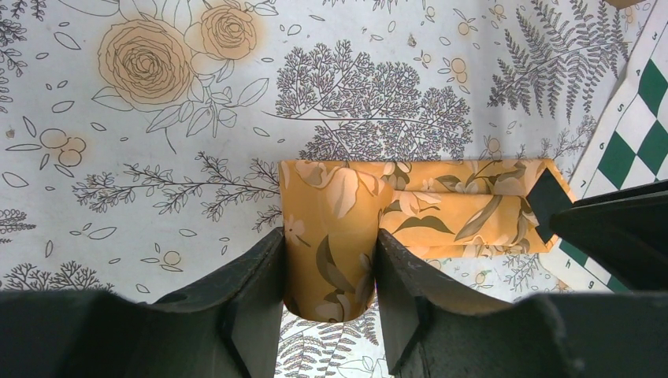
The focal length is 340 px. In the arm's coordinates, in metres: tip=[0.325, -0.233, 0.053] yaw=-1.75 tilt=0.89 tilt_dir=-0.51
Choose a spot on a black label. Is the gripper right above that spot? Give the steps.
Black label: at (547, 206)
Where the gripper would land: (330, 235)
Error right in the picture ≈ 0.185 m
Error up in the picture ≈ 0.005 m
Picture right, in the arm's axes = (cos(yaw), sin(yaw)) = (cos(-1.75), sin(-1.75)) = (-0.178, -0.984)
Picture up, in the arm's axes = (-sin(yaw), cos(yaw)) = (0.984, -0.178)
Move = error right × picture right + error up × picture up = 0.185 × (-0.178, -0.984) + 0.005 × (0.984, -0.178) = (-0.028, -0.183) m
New position = tip + move = (0.325, -0.233) + (-0.028, -0.183) = (0.297, -0.416) m
Length of the move = √((-0.028)² + (-0.183)²) = 0.185 m
Lined up (within 0.02 m)? 0.185 ≥ 0.02, so no
